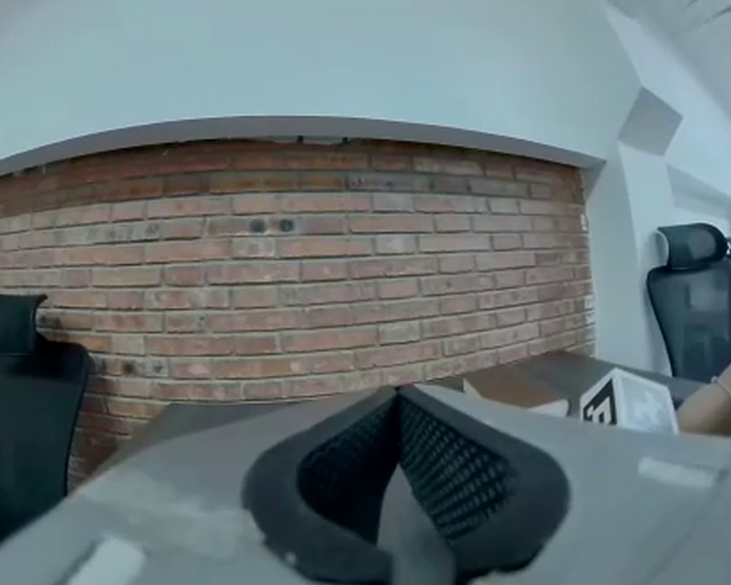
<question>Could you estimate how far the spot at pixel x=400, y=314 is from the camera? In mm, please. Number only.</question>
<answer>712</answer>
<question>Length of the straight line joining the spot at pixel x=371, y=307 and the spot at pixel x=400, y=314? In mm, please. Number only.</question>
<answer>79</answer>
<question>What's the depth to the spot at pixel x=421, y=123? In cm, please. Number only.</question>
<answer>55.5</answer>
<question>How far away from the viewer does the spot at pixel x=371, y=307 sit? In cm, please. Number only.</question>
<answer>70.0</answer>
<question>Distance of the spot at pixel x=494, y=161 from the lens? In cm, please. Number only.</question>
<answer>73.4</answer>
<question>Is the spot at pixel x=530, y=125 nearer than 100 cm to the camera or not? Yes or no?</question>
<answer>Yes</answer>
